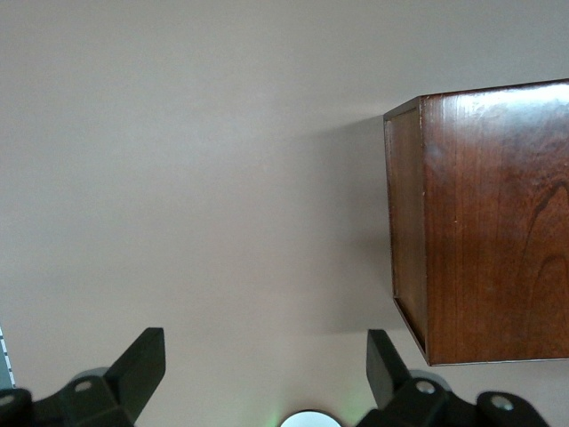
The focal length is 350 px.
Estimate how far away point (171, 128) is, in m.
0.626
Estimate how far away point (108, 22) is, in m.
0.600
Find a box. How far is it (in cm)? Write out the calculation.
Position in the image: (484, 222)
Edge pixels: (475, 90), (490, 361)
Apparent size = √((490 - 475)² + (361 - 90)²) = 271 px
Real size ≈ 33.7 cm
Depth = focal length × real size / apparent size = 350 × 33.7 / 271 = 43.5 cm
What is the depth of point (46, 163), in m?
0.654
